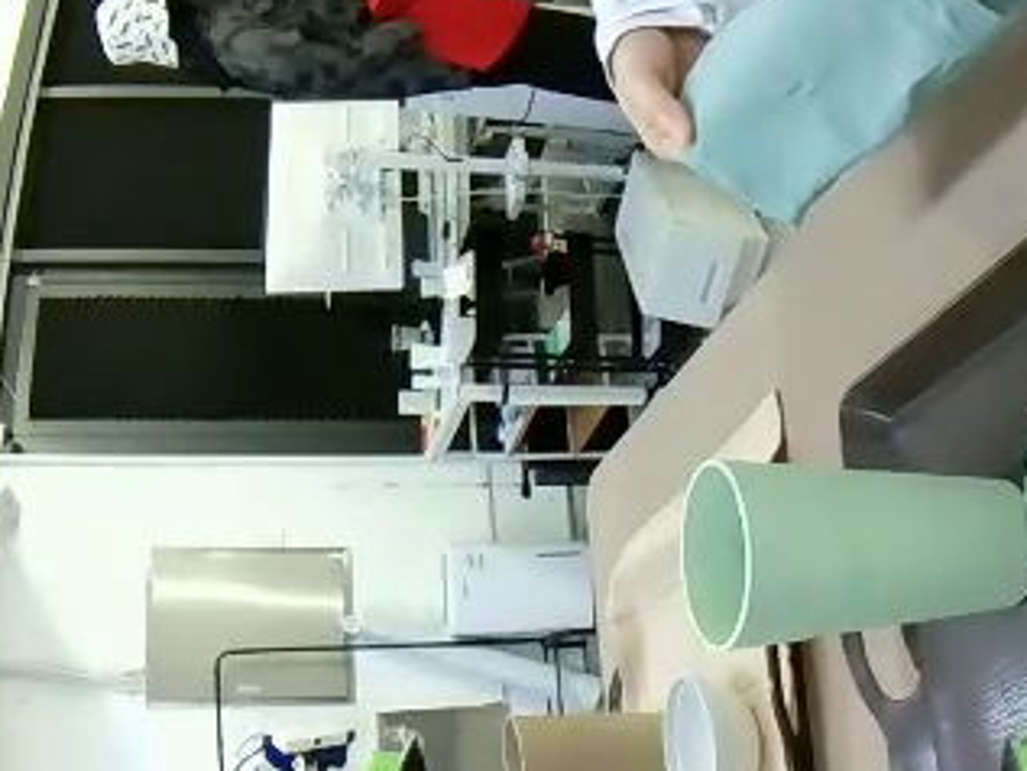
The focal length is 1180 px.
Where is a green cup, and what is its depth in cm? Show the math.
Location: (847, 552)
Opposite edges: (858, 471), (858, 630)
Apparent size = 630 − 471 = 159 px
Physical size ≈ 7.1 cm
Depth = focal length × physical size / apparent size = 1180 × 7.1 / 159 = 52.7 cm
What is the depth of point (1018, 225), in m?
0.58
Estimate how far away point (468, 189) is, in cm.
343.3
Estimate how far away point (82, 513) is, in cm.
425.2
